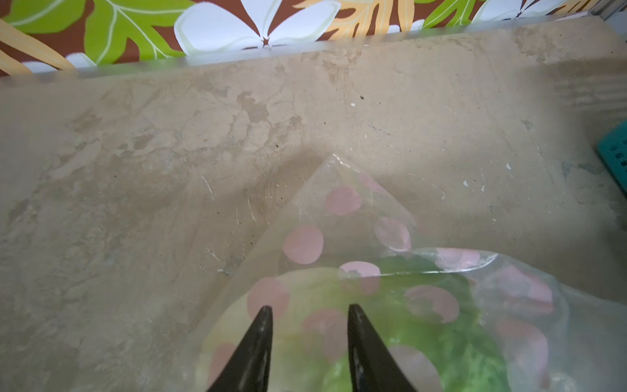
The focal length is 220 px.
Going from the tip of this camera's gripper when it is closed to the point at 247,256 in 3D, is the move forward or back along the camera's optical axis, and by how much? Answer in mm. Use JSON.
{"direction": "forward", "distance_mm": 114}

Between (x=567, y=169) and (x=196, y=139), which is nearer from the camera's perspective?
(x=196, y=139)

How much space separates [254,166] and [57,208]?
7.22 inches

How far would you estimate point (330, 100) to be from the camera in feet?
0.943

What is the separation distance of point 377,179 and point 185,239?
0.208 m

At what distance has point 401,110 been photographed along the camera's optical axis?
0.969 feet

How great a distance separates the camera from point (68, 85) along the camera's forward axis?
0.252m

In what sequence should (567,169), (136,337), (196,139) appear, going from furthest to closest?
(567,169) > (196,139) > (136,337)

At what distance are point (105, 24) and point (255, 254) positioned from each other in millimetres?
308

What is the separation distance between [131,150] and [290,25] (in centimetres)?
26.3

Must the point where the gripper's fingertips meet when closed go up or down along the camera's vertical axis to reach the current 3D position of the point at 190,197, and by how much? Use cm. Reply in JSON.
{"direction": "up", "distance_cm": 4.7}

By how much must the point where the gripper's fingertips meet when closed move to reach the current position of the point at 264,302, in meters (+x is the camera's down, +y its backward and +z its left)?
(0.040, -0.099, 0.042)

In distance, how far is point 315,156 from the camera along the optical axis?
10.04 inches

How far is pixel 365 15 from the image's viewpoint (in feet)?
1.113

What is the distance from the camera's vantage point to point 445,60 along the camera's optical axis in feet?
1.123

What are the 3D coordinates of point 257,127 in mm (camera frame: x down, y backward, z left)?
(-73, -260, 65)

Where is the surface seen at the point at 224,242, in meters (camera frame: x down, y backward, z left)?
(0.044, -0.211, 0.085)

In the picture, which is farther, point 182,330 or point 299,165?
point 299,165

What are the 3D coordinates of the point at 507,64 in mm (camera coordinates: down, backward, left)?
(-196, -356, -317)

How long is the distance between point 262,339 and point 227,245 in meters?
0.150

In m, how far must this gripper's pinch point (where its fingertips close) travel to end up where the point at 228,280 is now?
0.132

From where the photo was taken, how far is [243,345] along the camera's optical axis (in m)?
0.071

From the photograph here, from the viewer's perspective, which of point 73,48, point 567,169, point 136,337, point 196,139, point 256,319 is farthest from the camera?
point 567,169

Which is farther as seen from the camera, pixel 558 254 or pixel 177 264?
pixel 558 254

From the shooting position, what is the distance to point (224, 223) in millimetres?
217

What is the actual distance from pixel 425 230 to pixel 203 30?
365mm

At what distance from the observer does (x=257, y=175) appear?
0.783 feet
